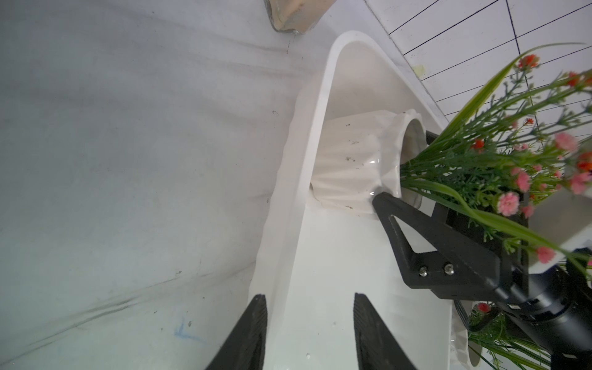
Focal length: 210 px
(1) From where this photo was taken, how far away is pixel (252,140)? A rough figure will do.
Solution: 18cm
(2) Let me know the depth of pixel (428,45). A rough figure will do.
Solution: 37cm
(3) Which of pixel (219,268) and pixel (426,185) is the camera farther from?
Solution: pixel (219,268)
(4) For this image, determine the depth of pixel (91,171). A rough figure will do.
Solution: 12cm
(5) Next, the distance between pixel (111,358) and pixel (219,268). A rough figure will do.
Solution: 7cm
